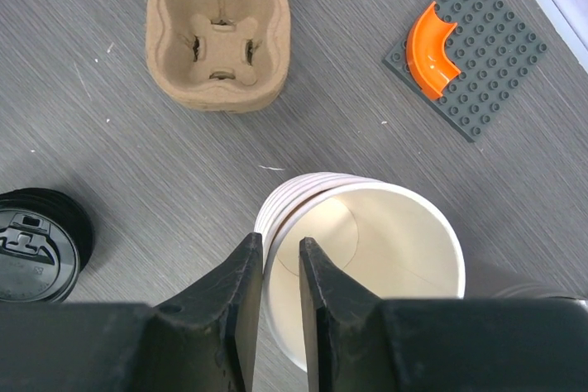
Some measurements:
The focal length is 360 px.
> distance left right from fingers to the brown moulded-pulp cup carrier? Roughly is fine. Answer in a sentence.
My estimate is 5 centimetres to the left.
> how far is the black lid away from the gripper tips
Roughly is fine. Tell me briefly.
Around 24 centimetres, I'd say.
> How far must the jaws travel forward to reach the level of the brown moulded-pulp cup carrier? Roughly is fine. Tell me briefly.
About 22 centimetres along the axis.
